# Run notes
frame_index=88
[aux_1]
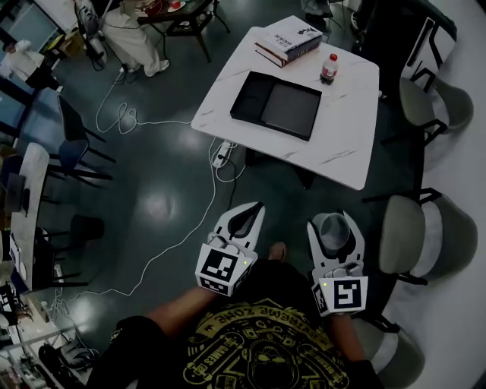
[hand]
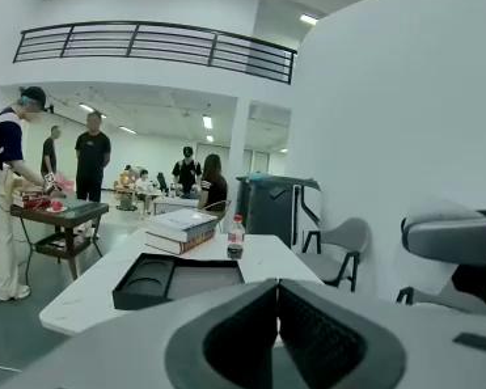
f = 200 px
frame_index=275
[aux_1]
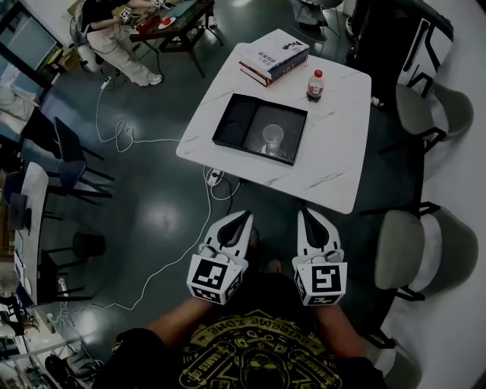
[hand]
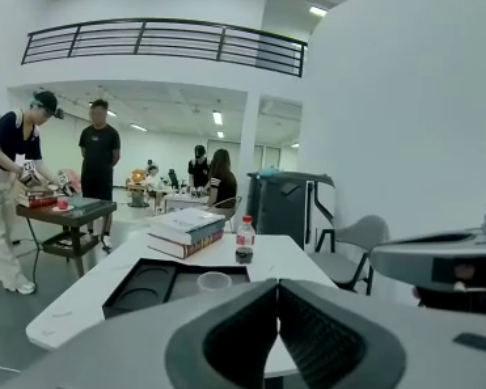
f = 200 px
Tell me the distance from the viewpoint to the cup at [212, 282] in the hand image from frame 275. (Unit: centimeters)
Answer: Approximately 42 centimetres.
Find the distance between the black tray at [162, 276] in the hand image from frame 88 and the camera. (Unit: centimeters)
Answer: Approximately 50 centimetres.
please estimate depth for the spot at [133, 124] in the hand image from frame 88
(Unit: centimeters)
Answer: Approximately 569 centimetres.
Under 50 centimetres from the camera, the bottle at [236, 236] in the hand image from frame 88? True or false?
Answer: False.
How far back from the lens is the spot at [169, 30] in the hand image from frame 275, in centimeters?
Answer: Approximately 294 centimetres.
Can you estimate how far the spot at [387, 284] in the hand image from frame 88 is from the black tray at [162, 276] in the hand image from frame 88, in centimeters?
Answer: Approximately 139 centimetres.
